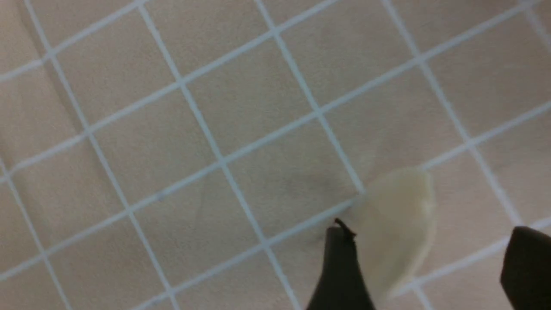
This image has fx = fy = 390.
What's the range from the camera to pixel x=530, y=152?
1. 163mm 2. 78mm
Answer: 1.
how far away is pixel x=325, y=136 from the camera in this shot
1. 173mm 2. 361mm
Answer: 1.
Which has more distance from the camera: pixel x=231, y=104 or pixel x=360, y=272?
1. pixel x=360, y=272 2. pixel x=231, y=104
Answer: 2.
